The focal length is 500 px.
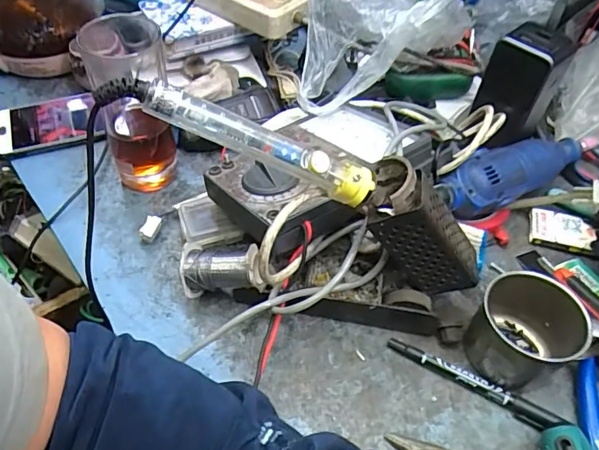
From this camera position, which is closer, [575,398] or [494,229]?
[575,398]

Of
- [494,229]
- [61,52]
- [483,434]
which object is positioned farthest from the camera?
[61,52]

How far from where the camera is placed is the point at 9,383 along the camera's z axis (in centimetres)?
24.2

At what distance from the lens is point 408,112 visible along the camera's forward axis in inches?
20.07

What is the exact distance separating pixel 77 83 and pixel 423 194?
1.421 ft

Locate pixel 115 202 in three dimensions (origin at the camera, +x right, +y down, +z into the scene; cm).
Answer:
(-17.8, -2.2, 47.6)

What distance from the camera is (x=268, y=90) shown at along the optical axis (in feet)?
1.774

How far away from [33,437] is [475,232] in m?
0.361

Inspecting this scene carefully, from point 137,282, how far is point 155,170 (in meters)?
0.122

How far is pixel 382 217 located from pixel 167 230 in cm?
21.6

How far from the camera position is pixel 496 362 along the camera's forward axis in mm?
366

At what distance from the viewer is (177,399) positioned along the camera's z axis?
291 mm

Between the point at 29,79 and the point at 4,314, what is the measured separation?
41.9 cm

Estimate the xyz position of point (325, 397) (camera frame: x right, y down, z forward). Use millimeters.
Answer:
(18, 125, 371)

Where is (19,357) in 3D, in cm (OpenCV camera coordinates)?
(-14.4, 6.8, 25.1)

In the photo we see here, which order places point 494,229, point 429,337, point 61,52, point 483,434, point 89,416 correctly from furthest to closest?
point 61,52, point 494,229, point 429,337, point 483,434, point 89,416

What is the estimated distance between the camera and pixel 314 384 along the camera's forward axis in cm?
37.6

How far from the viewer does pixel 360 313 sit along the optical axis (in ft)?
1.337

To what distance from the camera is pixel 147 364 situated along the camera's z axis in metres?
0.305

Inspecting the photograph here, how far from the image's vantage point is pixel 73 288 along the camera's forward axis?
505mm

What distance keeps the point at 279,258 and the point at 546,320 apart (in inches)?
8.21

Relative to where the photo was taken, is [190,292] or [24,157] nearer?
[190,292]

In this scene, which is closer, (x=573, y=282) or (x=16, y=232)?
(x=573, y=282)
